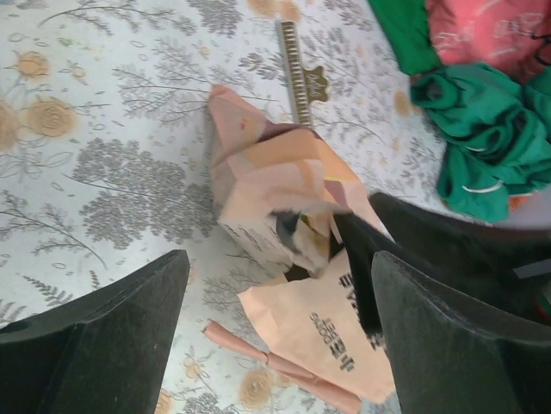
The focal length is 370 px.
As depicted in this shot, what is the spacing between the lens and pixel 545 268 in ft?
0.53

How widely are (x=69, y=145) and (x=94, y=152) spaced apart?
0.059ft

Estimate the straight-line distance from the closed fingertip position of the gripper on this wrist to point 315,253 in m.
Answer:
0.12

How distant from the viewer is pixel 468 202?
1.936 ft

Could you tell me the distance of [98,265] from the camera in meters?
0.30

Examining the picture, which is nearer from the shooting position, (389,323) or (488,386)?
(488,386)

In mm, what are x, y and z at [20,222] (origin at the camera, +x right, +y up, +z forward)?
(-182, -11, 266)

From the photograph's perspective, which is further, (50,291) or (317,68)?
(317,68)

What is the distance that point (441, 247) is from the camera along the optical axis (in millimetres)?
210

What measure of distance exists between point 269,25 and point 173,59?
128mm

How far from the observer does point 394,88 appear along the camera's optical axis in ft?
1.77

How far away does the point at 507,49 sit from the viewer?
60.9 cm

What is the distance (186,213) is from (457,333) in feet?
0.96

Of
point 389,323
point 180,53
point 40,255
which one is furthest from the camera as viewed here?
point 180,53

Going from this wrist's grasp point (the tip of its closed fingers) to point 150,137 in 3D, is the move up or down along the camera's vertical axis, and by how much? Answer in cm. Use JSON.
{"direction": "up", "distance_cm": 8.0}

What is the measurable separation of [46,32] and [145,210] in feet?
0.50

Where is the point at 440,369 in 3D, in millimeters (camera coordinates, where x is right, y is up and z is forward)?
(39, -38, 85)

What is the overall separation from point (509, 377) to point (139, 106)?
324mm

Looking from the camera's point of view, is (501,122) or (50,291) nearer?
(50,291)

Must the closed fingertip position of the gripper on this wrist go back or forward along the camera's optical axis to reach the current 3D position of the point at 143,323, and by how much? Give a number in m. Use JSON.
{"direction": "back", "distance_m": 0.046}

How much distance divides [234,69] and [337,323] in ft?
0.87

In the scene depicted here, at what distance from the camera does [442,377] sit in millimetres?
83

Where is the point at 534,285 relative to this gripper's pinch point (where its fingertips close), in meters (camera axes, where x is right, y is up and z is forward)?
(0.109, -0.013, 0.006)

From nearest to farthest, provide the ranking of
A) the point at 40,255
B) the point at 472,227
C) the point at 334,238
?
the point at 472,227 → the point at 334,238 → the point at 40,255

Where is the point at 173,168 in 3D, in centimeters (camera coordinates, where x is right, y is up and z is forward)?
(-9.1, 3.4, 33.6)

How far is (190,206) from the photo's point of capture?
0.34m

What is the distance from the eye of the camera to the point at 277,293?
265mm
